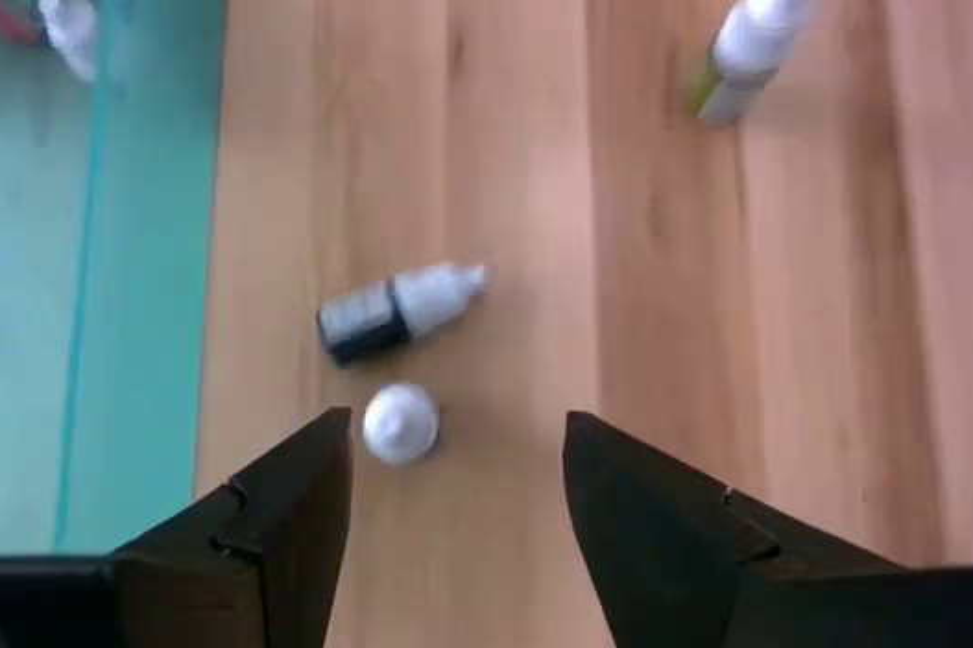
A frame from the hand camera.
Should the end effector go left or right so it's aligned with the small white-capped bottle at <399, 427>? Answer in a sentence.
To bring the tool in line with the small white-capped bottle at <399, 427>, nudge it left.
